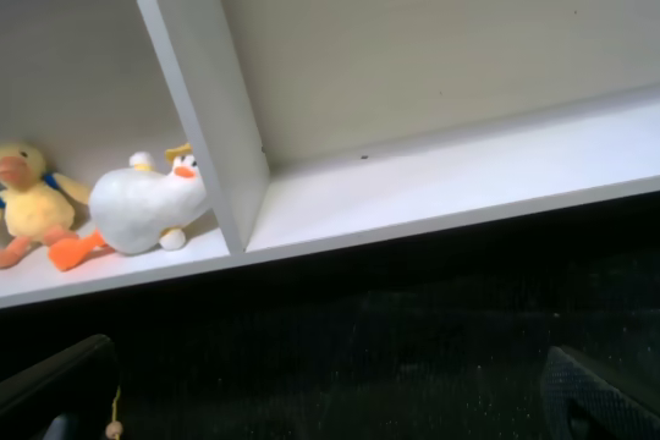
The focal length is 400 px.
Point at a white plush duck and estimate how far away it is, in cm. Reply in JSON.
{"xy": [146, 203], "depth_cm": 33.3}
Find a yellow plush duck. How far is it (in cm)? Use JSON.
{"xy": [37, 208], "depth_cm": 42.1}
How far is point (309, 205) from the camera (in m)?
0.37
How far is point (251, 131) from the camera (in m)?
0.42
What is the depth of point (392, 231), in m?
0.31
